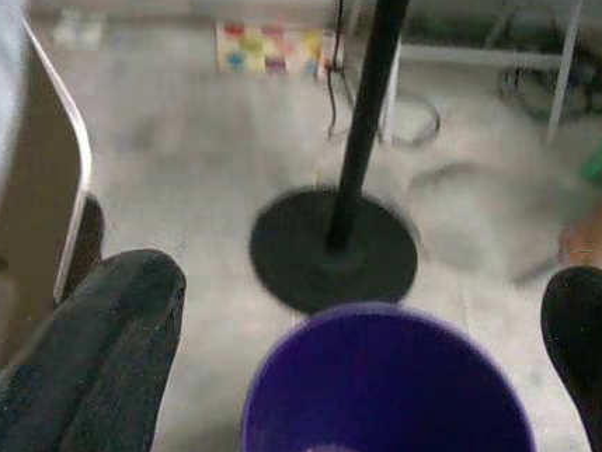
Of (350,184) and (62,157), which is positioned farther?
(350,184)

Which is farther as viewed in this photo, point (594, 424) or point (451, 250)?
point (451, 250)

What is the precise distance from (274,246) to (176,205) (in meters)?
0.193

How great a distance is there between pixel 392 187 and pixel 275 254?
30.0 cm

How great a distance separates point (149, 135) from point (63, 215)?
835 millimetres

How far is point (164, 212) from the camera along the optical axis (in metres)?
0.999

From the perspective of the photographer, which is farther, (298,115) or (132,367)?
(298,115)

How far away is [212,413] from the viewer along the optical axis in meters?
0.802

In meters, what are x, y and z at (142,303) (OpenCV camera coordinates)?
(-0.022, 0.011, 0.082)

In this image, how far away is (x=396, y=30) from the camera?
689 millimetres

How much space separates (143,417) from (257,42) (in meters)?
1.349

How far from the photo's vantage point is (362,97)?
29.92 inches

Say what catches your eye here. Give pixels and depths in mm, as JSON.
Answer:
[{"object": "bin", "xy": [493, 393], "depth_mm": 551}]

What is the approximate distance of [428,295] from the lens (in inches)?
37.96

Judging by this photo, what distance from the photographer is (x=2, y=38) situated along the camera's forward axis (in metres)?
0.195

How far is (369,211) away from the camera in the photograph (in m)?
1.036

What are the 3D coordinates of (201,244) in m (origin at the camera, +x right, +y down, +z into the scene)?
(-0.166, 0.033, 0.968)

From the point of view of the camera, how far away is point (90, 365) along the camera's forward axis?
6.6cm
